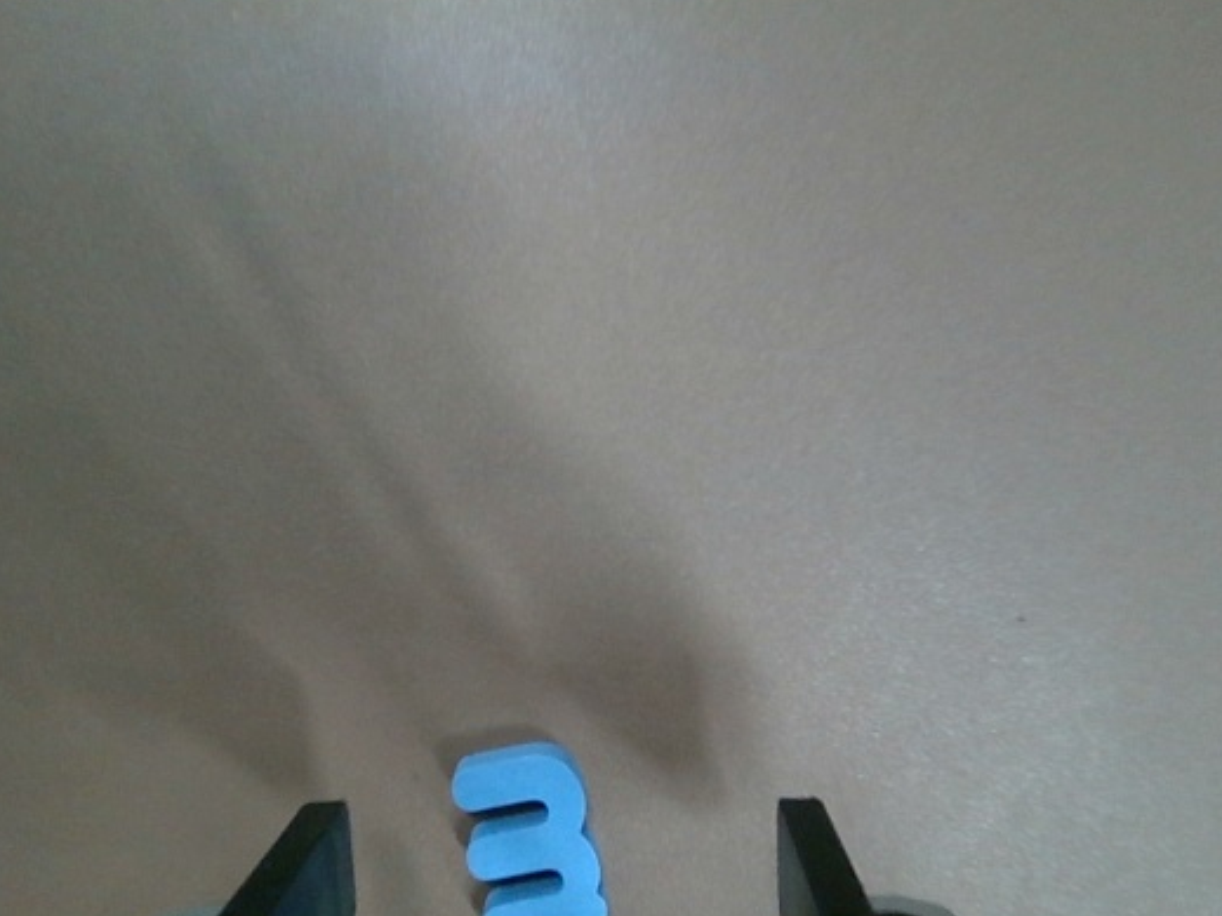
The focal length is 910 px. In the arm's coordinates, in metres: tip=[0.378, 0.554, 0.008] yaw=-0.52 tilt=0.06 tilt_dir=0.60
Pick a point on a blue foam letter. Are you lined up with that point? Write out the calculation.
Blue foam letter: pixel (528, 844)
Spot straight below the gripper: (565, 811)
Gap right in the image ≈ -0.008 m
Gap up in the image ≈ -0.007 m
Image right, in the arm's axes = (cos(yaw), sin(yaw)) = (cos(-0.52), sin(-0.52)) = (0.868, -0.497)
Image up, in the arm's axes = (-sin(yaw), cos(yaw)) = (0.497, 0.868)
Move = gap right × image right + gap up × image up = -0.008 × (0.868, -0.497) + (-0.007) × (0.497, 0.868) = (-0.010, -0.002) m
New position = tip + move = (0.378, 0.554) + (-0.010, -0.002) = (0.368, 0.552) m
Length of the move = √((-0.010)² + (-0.002)²) = 0.010 m
Lined up (within 0.02 m)? 0.010 < 0.02, so yes
